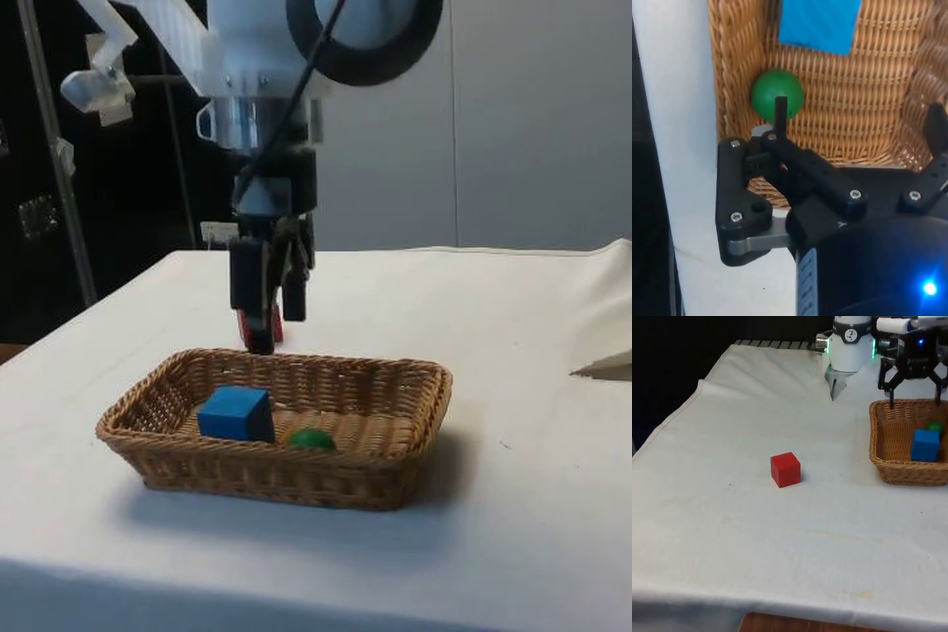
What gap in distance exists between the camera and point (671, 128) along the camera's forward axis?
0.414 metres

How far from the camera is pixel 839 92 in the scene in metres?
0.350

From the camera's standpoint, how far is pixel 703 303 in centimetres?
61.0

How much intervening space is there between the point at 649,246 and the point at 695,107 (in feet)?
2.627

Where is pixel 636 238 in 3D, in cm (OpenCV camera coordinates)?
(-41.0, 21.4, 109.8)

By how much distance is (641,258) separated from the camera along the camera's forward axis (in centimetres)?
104.7

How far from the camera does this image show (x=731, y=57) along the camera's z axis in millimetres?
295

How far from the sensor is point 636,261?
1037 millimetres

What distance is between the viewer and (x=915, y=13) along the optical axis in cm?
30.6

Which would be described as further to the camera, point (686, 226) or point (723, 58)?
point (686, 226)

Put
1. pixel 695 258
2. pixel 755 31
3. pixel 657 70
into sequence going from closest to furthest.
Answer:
pixel 755 31
pixel 657 70
pixel 695 258

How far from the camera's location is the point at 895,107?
0.354 meters

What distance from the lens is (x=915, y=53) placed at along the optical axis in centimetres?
32.3

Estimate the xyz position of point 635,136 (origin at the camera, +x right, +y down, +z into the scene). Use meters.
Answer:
(-0.517, -0.071, 1.378)

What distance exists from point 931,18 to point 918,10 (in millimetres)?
12

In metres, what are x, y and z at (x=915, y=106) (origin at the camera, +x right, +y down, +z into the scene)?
(0.107, -0.044, 0.336)

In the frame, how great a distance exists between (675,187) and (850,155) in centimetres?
20.6

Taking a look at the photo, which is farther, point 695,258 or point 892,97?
point 695,258

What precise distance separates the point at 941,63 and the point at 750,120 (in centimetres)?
16.4

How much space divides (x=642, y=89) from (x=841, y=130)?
1.030m

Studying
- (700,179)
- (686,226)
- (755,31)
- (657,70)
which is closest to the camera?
(755,31)

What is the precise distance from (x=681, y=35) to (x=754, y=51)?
0.074 m

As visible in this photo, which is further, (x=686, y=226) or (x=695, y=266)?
(x=695, y=266)
